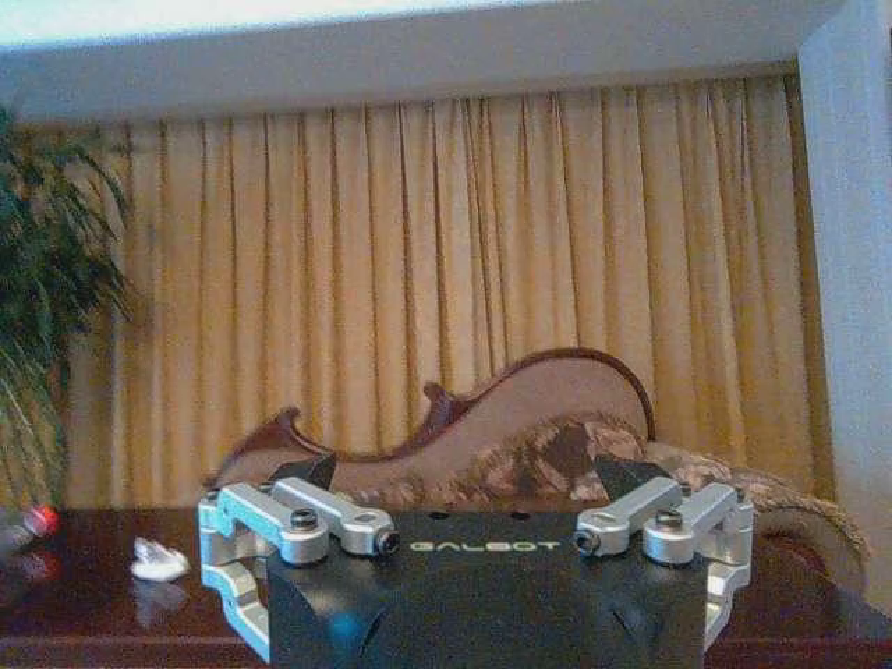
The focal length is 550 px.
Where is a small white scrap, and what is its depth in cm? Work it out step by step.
Position in the image: (159, 563)
Edges: (136, 557), (187, 570)
Apparent size = sqrt((187 - 136)^2 + (570 - 557)^2) = 53 px
Physical size ≈ 5.5 cm
Distance from the camera = focal length * physical size / apparent size = 550 * 5.5 / 53 = 57.1 cm
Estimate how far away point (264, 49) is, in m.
2.098
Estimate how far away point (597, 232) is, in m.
2.616
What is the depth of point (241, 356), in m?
2.694
